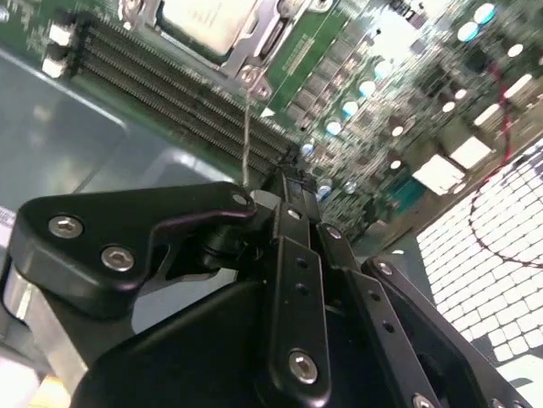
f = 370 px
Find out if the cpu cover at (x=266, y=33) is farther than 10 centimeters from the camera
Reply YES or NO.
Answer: YES
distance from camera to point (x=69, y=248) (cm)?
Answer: 6.5
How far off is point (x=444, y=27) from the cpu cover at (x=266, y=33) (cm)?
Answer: 8.9
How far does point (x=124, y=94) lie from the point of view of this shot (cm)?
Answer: 22.0
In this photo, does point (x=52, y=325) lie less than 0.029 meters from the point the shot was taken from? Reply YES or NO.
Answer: NO
